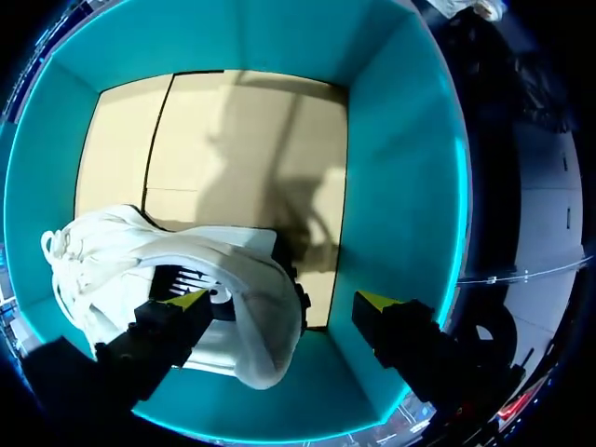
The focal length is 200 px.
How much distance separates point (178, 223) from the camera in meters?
0.173

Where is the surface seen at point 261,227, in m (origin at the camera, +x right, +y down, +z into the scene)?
(-0.029, 0.004, 0.186)

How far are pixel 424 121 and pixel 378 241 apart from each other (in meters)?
0.087

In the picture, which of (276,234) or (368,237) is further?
(276,234)

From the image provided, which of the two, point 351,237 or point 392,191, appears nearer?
point 392,191

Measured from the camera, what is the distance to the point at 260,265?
115mm

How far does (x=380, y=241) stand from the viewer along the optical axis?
0.420 feet

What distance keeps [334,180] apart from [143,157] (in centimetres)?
20.8

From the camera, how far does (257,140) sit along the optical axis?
18.0 centimetres

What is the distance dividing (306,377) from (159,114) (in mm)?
296

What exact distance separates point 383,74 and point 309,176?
12.3cm

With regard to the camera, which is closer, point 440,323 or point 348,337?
point 440,323

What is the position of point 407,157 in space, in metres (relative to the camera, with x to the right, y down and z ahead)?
(0.072, -0.041, 0.103)

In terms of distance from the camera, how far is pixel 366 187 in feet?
0.507

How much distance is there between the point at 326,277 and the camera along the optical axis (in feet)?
0.650

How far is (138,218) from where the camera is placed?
5.69 inches

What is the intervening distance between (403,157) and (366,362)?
0.147 m

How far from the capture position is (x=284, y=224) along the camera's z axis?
0.189m

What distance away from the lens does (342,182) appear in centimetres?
19.6

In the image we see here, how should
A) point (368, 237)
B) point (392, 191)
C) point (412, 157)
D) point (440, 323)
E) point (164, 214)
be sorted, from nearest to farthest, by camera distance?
point (440, 323) < point (412, 157) < point (392, 191) < point (368, 237) < point (164, 214)

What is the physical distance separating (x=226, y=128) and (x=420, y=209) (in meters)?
0.183

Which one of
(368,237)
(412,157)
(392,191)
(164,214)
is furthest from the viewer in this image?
(164,214)

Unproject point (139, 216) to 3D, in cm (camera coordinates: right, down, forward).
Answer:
(-14.6, -0.6, 14.7)
